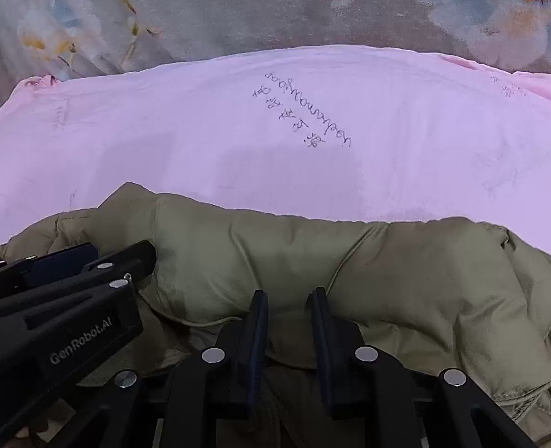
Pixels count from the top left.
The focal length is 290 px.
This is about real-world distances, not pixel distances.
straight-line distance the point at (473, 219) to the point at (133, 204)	19.6 centimetres
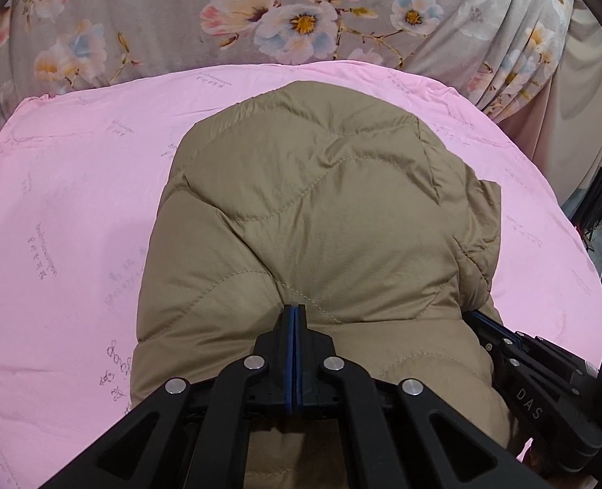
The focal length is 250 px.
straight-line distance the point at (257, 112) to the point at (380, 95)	51.0 centimetres
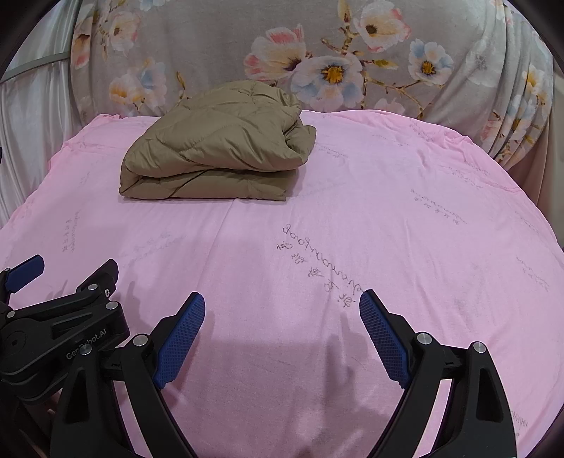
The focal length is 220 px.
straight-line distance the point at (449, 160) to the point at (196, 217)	60.3 centimetres
